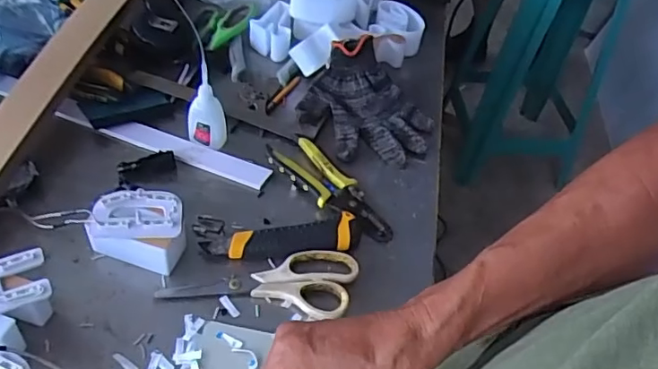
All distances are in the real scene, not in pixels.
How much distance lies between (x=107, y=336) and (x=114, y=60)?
15.55 inches

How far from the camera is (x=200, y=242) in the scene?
1.876ft

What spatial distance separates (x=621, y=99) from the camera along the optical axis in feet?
5.883

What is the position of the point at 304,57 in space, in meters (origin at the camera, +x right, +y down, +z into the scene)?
(-0.033, -0.169, 0.758)

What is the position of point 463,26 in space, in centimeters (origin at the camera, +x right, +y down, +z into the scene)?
(50.3, -59.0, 211.7)

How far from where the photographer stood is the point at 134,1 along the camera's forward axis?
2.637 ft

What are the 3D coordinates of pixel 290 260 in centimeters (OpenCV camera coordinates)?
(-3.8, 7.5, 55.9)

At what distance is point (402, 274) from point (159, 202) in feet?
0.820

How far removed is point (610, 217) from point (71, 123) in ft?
1.916

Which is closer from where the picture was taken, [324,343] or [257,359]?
[324,343]

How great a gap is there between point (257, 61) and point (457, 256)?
3.189 feet

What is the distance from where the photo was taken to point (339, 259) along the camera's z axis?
1.874 ft

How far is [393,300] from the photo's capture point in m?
0.543

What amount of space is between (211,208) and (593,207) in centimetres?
38.9

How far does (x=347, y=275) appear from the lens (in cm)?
55.2

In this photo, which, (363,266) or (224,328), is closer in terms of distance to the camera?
(224,328)

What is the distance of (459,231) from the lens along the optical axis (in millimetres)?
1669

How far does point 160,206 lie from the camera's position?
0.545 meters

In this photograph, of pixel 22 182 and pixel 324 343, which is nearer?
pixel 324 343

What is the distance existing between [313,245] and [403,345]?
0.262m

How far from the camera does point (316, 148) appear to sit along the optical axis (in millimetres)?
669

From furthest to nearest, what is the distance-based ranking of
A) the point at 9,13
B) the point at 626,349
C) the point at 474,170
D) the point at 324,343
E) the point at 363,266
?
the point at 474,170 > the point at 9,13 > the point at 363,266 > the point at 324,343 > the point at 626,349

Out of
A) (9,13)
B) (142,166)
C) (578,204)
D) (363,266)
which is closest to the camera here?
(578,204)
